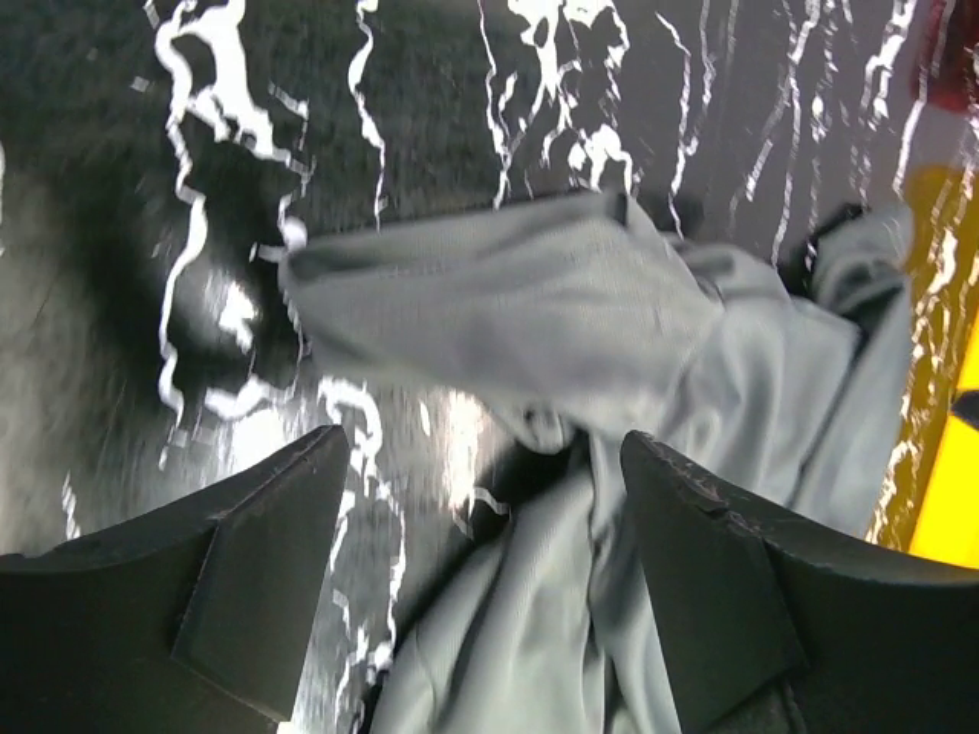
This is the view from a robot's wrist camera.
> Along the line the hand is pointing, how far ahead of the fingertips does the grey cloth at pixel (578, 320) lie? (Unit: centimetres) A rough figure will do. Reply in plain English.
The approach-axis offset between the TCP and the grey cloth is 6cm.
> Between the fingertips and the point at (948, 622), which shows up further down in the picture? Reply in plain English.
In the picture, the point at (948, 622) appears further down.
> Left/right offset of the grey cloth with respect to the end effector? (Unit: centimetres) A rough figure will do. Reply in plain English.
The lateral shift required before the jaws line up with the grey cloth is 3cm to the right.
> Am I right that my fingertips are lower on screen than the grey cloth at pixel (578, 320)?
Yes.
